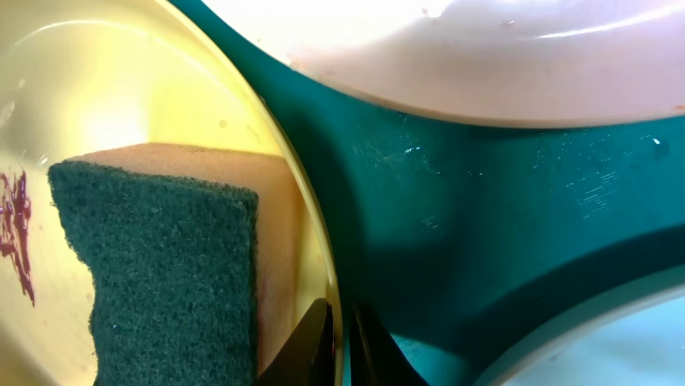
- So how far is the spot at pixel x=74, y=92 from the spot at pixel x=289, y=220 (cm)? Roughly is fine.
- around 9 cm
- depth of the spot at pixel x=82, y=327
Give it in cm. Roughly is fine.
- around 14 cm
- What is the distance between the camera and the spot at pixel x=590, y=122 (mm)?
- around 69 mm
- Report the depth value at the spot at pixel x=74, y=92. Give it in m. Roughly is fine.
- around 0.11 m
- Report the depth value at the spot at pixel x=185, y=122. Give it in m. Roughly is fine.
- around 0.10 m
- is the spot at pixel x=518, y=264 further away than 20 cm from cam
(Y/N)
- N
